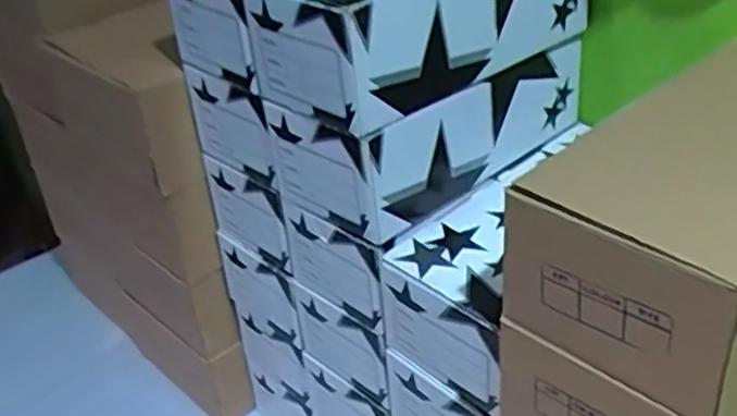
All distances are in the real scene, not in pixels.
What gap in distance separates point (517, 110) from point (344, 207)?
17.8 cm

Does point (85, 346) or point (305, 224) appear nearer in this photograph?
point (305, 224)

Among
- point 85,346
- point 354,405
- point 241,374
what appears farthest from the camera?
point 85,346

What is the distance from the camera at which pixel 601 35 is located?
2.155ft

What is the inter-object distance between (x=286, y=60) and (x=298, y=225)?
0.160 meters

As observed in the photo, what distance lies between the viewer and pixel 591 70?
0.680m

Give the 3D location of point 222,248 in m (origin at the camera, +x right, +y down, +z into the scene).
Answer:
(-0.153, 0.043, 0.791)

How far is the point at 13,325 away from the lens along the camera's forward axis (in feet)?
3.654

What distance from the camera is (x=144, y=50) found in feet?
2.500

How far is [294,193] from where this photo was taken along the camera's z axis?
63.7 cm

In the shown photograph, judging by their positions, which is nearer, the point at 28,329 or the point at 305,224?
the point at 305,224

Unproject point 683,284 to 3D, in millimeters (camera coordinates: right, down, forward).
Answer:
(153, 37, 368)

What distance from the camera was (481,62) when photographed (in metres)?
0.583

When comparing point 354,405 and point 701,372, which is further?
point 354,405

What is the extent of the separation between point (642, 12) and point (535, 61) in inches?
3.70

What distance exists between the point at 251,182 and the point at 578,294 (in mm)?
350

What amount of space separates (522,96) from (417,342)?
22.5cm

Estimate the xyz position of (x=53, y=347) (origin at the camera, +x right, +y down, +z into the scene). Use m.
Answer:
(-0.441, 0.196, 1.058)

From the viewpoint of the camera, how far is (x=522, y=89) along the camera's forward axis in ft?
2.096

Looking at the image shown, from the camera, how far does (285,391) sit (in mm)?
855

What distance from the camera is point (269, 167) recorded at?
0.643 metres

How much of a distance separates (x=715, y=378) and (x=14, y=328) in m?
1.010

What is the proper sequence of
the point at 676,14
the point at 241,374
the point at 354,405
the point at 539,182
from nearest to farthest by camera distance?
the point at 539,182 → the point at 676,14 → the point at 354,405 → the point at 241,374
